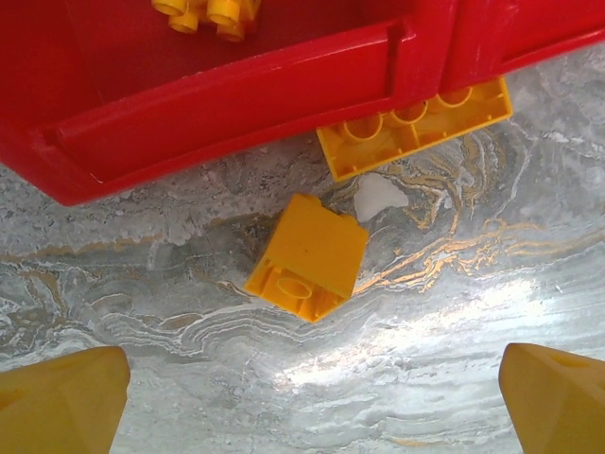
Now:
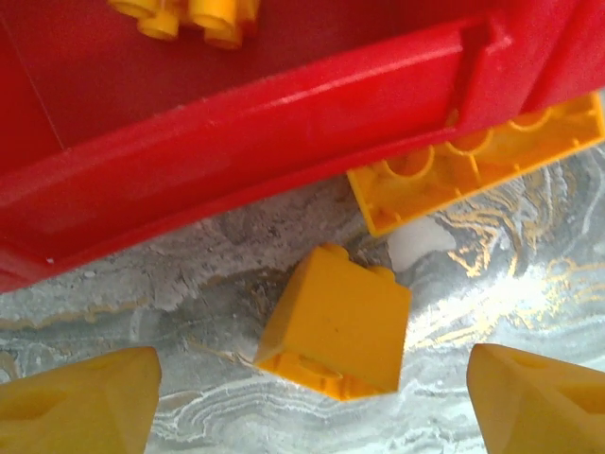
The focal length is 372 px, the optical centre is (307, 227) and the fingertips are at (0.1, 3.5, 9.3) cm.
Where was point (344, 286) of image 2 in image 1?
[314, 221]
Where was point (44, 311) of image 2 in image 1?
[82, 241]
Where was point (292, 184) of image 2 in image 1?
[277, 135]
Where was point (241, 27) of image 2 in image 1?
[243, 25]
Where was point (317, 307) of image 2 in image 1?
[292, 233]
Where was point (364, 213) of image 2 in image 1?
[329, 163]
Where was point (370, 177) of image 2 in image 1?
[337, 141]
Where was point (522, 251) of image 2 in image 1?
[462, 210]
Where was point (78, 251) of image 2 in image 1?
[122, 175]
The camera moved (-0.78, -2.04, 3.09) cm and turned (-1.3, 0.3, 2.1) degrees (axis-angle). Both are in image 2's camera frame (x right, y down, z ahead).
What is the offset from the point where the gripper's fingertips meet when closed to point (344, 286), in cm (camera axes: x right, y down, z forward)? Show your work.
Same point in image 1: (314, 221)
Lens distortion: small
Without the rotation = (314, 221) rotated by (1.3, -0.3, -2.1) degrees = (312, 212)
Parallax in y = 212 − 286 = -74 px
Pixels from centre = 212 − 227 = -15 px
Depth = (focal length × move down − pixels from centre × move ahead) / parallax = (372 × (-2.04) − (-15) × 3.09) / (-74) = (-758.88 − (-46.35)) / (-74) = -712.53 / (-74) = 9.6 cm
Right of the camera = (x − centre x) × depth / focal length = (344 − 307) × 9.6 / 372 = 1.0 cm
Down from the camera = (y − centre y) × depth / focal length = (286 − 227) × 9.6 / 372 = 1.5 cm
From the fingertips = (right, down, depth) − fingertips = (1.0, 1.5, 9.6) − (0.1, 3.5, 9.3) = (0.9, -2.0, 0.3) cm
Between the fingers? maybe
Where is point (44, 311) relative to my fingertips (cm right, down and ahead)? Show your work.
Same point in image 1: (82, 241)
Lens distortion: small
Without the rotation = (82, 241) rotated by (1.3, -0.3, -2.1) degrees = (80, 241)
Parallax in y = 241 − 311 = -70 px
Pixels from centre = 241 − 227 = 14 px
Depth = (focal length × move down − pixels from centre × move ahead) / parallax = (372 × (-2.04) − 14 × 3.09) / (-70) = (-758.88 − 43.26) / (-70) = -802.14 / (-70) = 11.5 cm
Right of the camera = (x − centre x) × depth / focal length = (44 − 307) × 11.5 / 372 = -8.1 cm
Down from the camera = (y − centre y) × depth / focal length = (311 − 227) × 11.5 / 372 = 2.6 cm
From the fingertips = (right, down, depth) − fingertips = (-8.1, 2.6, 11.5) − (0.1, 3.5, 9.3) = (-8.2, -0.9, 2.2) cm
Between the fingers? no
